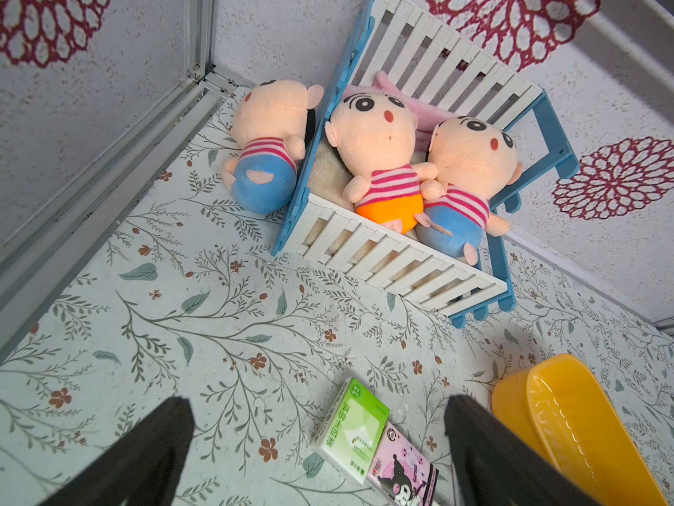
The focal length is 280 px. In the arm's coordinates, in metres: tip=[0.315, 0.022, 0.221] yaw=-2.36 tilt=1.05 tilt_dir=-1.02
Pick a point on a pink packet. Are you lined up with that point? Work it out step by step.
Pink packet: pixel (403, 475)
Where the gripper would land, going straight down: (239, 423)
Offset right in the image ~ 0.163 m
Offset up in the image ~ -0.041 m
Image right, in the arm's axes = (cos(yaw), sin(yaw)) = (cos(-2.36), sin(-2.36)) = (-0.710, -0.704)
Image up, in the arm's axes = (-sin(yaw), cos(yaw)) = (0.704, -0.710)
Move = offset right * image right + offset up * image up = 0.163 * (-0.710, -0.704) + (-0.041) * (0.704, -0.710) = (-0.145, -0.086) m
New position = tip + move = (0.315, 0.022) + (-0.145, -0.086) = (0.170, -0.064) m
Distance to move = sqrt((-0.145)**2 + (-0.086)**2) = 0.169 m
Lined up (within 0.02 m)? 0.169 >= 0.02, so no
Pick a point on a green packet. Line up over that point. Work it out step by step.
Green packet: pixel (347, 438)
Where the gripper would land, going straight down: (239, 423)
Offset right in the image ~ 0.099 m
Offset up in the image ~ -0.011 m
Image right, in the arm's axes = (cos(yaw), sin(yaw)) = (cos(-2.36), sin(-2.36)) = (-0.710, -0.704)
Image up, in the arm's axes = (-sin(yaw), cos(yaw)) = (0.704, -0.710)
Move = offset right * image right + offset up * image up = 0.099 * (-0.710, -0.704) + (-0.011) * (0.704, -0.710) = (-0.078, -0.062) m
New position = tip + move = (0.315, 0.022) + (-0.078, -0.062) = (0.237, -0.040) m
Distance to move = sqrt((-0.078)**2 + (-0.062)**2) = 0.100 m
Lined up before moving (within 0.02 m)? 0.100 >= 0.02, so no
